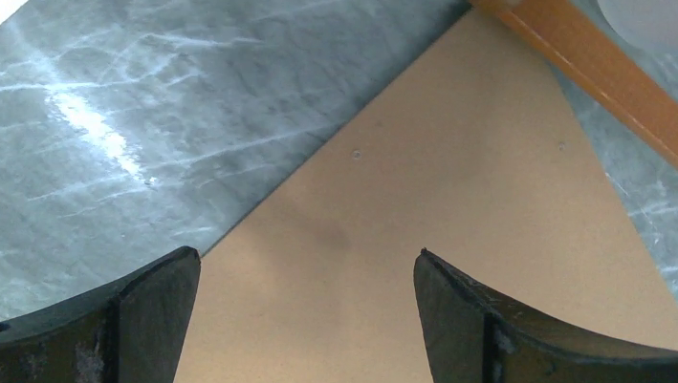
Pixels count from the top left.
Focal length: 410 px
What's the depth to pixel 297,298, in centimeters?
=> 22.6 cm
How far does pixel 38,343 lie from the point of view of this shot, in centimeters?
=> 6.3 cm
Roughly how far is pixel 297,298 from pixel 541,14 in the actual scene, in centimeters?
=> 17.6 cm
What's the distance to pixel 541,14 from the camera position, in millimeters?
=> 173 mm
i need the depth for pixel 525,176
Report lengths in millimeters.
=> 227 mm
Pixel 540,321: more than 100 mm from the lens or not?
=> Nope
